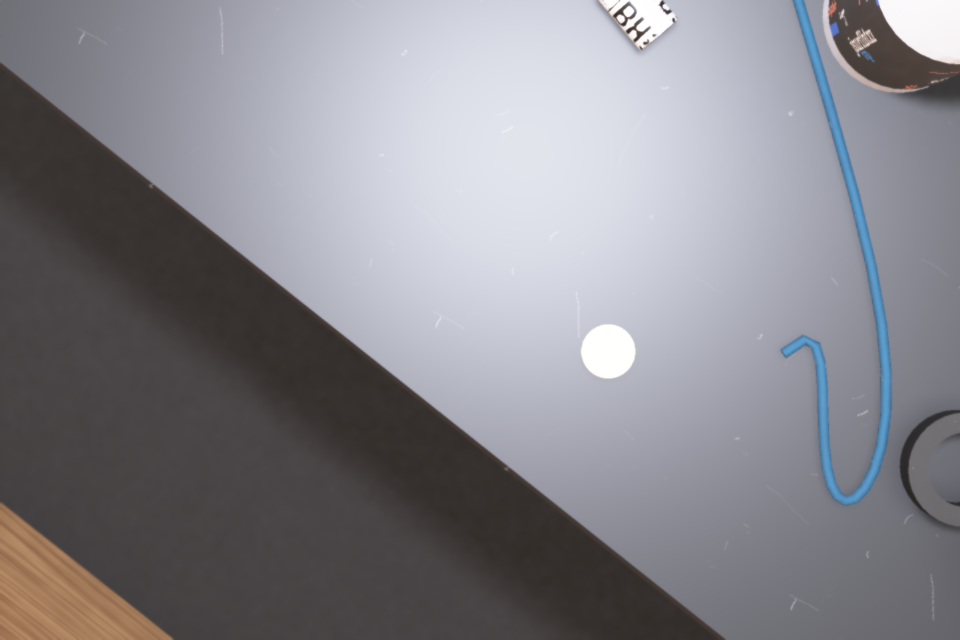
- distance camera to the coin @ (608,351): 92.5 centimeters.
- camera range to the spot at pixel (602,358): 92.5 centimeters.
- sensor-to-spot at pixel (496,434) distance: 92.7 centimeters.
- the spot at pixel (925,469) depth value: 90.9 centimeters.
